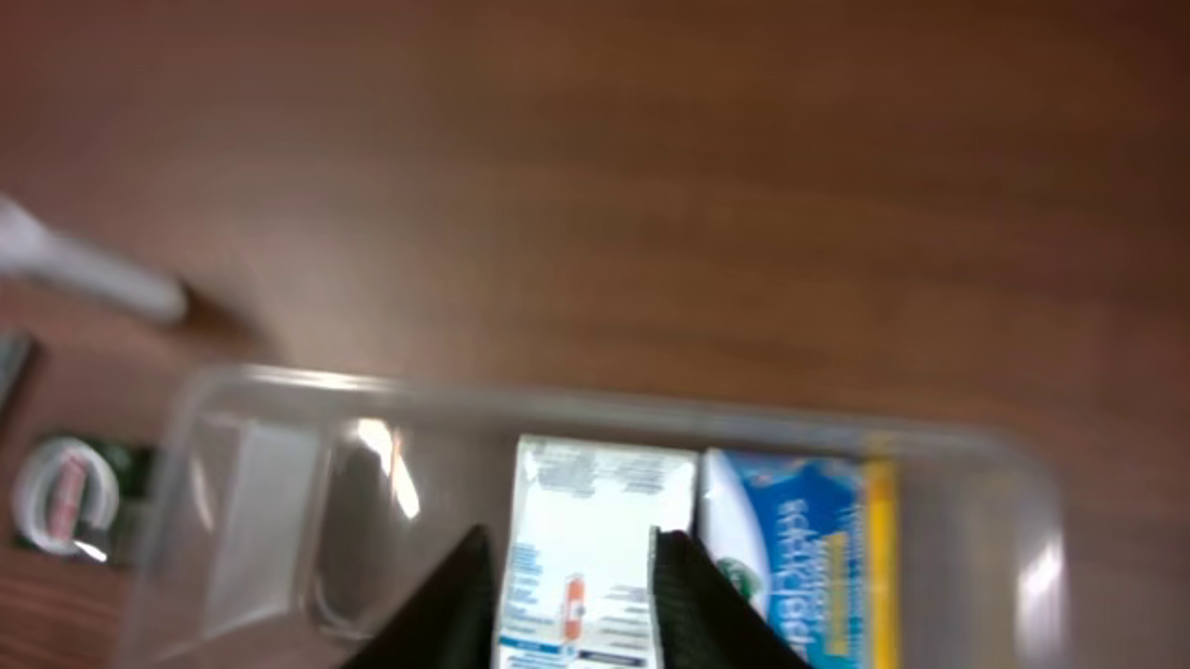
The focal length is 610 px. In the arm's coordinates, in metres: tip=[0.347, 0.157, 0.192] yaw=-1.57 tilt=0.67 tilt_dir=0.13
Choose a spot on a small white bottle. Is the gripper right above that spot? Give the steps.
Small white bottle: at (47, 257)
Going straight down, the gripper lands at: (629, 507)
Offset right in the image ≈ -0.278 m
Offset up in the image ≈ 0.111 m
Image right, in the arm's axes = (cos(yaw), sin(yaw)) = (cos(-1.57), sin(-1.57)) = (0.001, -1.000)
Image up, in the arm's axes = (-sin(yaw), cos(yaw)) = (1.000, 0.001)
Move = offset right × image right + offset up × image up = -0.278 × (0.001, -1.000) + 0.111 × (1.000, 0.001) = (0.111, 0.278) m
Goal = tip + move = (0.347, 0.157) + (0.111, 0.278) = (0.458, 0.435) m
Length of the move = √(0.111² + 0.278²) = 0.299 m
Lined up (within 0.02 m)? 0.299 ≥ 0.02, so no
